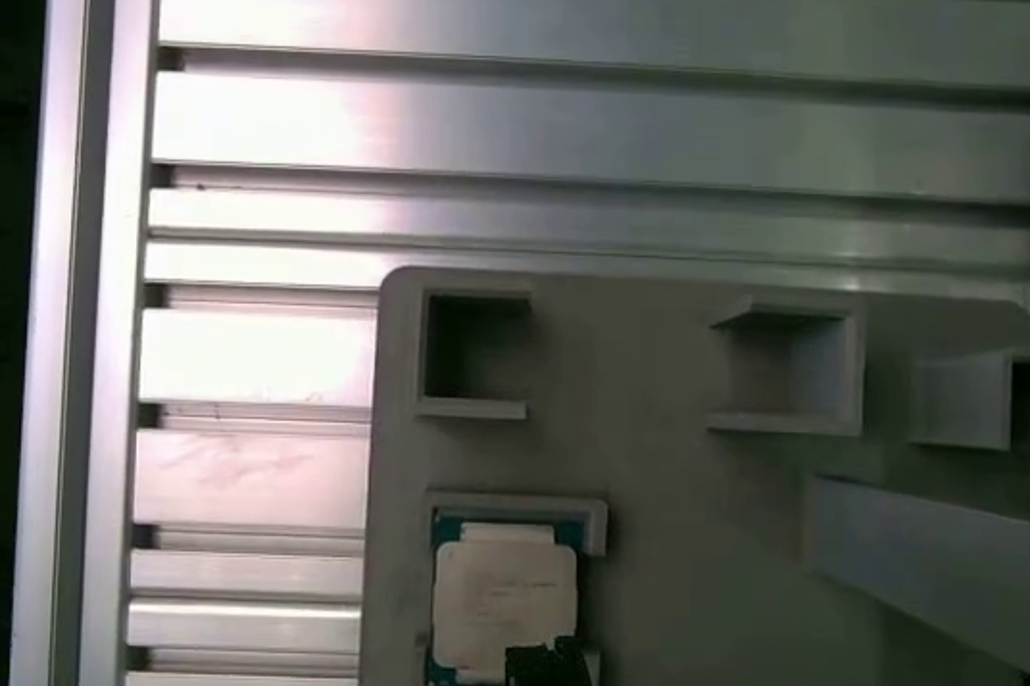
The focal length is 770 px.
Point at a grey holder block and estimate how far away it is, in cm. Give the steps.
Location: (1029, 398)
Edges: (1004, 451), (1009, 349)
Size in pixels = sqrt((1009 - 1004)^2 + (451 - 349)^2) = 102 px
True size: about 2.9 cm
Depth = focal length * true size / size in pixels = 770 * 2.9 / 102 = 21.9 cm
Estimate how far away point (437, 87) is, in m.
0.26
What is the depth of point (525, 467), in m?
0.25
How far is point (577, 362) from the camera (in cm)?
24.8
